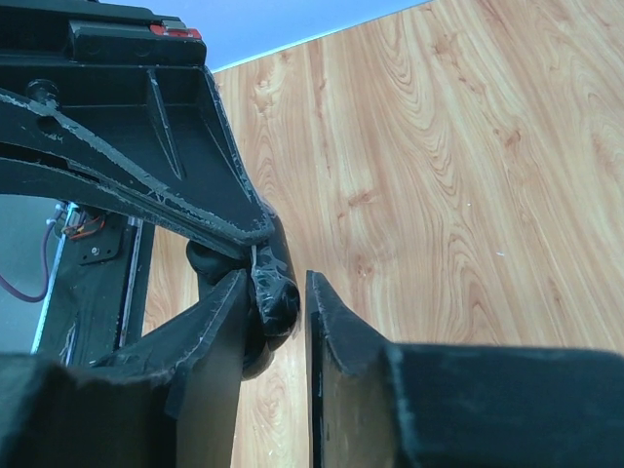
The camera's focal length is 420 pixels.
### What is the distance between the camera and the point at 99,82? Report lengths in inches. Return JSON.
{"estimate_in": 5.9}

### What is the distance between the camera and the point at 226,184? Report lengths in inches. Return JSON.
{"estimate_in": 6.0}

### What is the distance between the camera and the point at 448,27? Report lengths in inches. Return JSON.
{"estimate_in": 23.5}

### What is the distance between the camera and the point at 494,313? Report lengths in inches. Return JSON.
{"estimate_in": 15.7}

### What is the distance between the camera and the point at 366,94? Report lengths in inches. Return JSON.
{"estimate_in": 22.8}

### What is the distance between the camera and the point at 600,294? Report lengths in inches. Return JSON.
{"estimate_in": 15.1}

